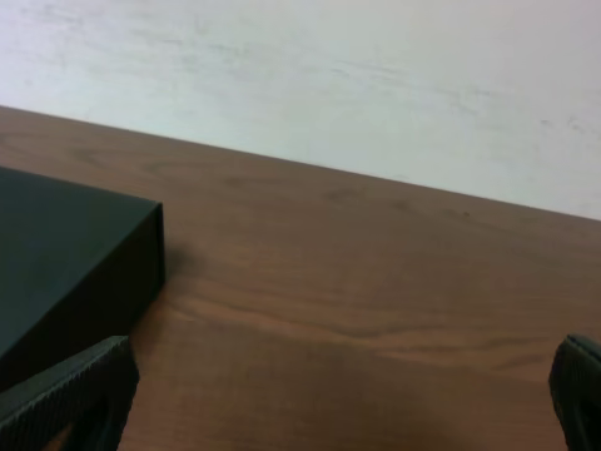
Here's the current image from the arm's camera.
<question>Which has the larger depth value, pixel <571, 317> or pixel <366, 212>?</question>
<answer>Pixel <366, 212>.</answer>
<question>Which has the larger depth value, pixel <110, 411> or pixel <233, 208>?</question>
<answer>Pixel <233, 208>.</answer>
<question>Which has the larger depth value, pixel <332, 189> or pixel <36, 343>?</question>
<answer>Pixel <332, 189>.</answer>
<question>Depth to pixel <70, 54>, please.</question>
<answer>0.572m.</answer>
